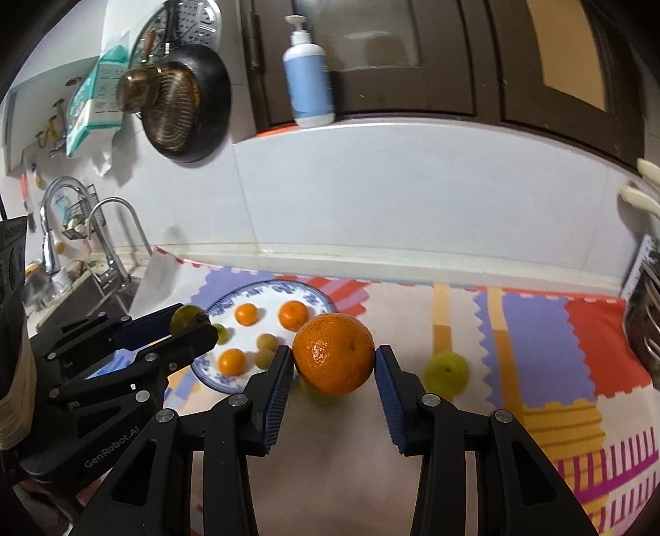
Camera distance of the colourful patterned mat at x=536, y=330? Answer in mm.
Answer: 272 mm
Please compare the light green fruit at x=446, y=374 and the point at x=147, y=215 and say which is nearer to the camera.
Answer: the light green fruit at x=446, y=374
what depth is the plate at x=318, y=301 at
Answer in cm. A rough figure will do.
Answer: 37 cm
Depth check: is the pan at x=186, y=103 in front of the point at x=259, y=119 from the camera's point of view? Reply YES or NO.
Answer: YES
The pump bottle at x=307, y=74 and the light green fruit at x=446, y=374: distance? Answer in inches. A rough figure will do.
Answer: 16 in
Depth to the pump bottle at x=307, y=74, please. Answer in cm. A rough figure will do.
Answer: 25 cm
